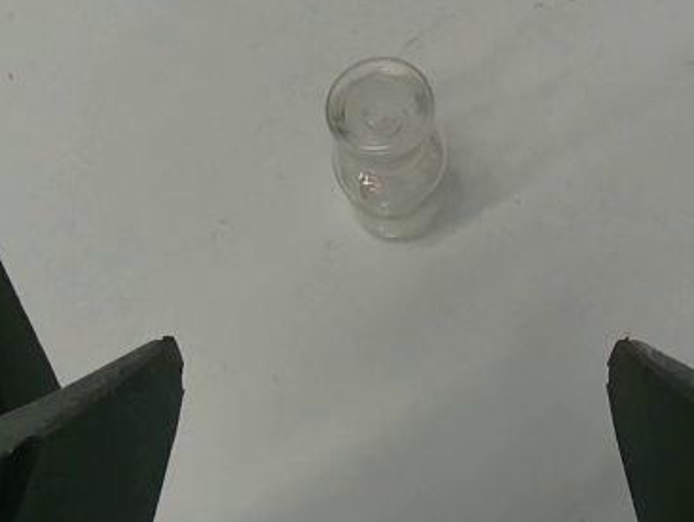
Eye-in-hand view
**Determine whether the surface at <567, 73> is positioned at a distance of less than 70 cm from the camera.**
Yes.

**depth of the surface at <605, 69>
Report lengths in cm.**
34.2 cm.

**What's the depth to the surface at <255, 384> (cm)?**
32.9 cm.

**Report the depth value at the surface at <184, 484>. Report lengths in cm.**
32.2 cm.

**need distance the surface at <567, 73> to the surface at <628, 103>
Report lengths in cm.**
3.2 cm.

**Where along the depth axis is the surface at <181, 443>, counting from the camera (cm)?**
32.8 cm.

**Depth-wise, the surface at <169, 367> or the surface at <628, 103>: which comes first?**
The surface at <169, 367>.

